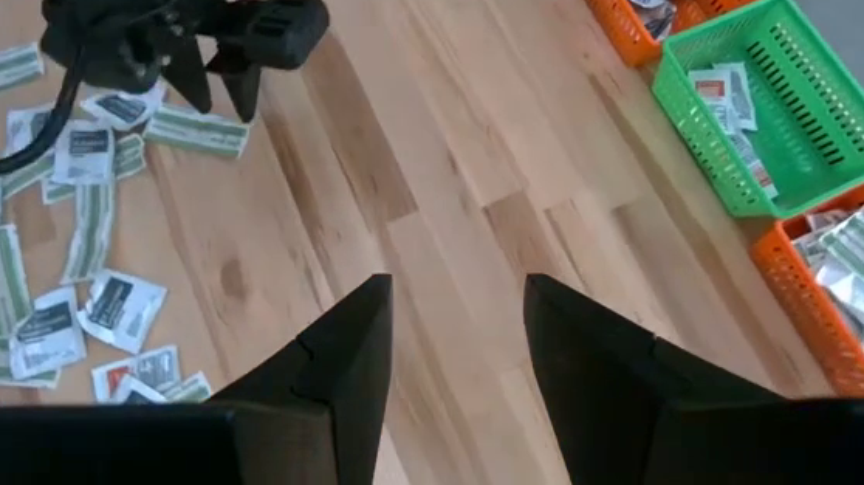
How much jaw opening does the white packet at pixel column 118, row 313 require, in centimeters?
5.3 centimeters or so.
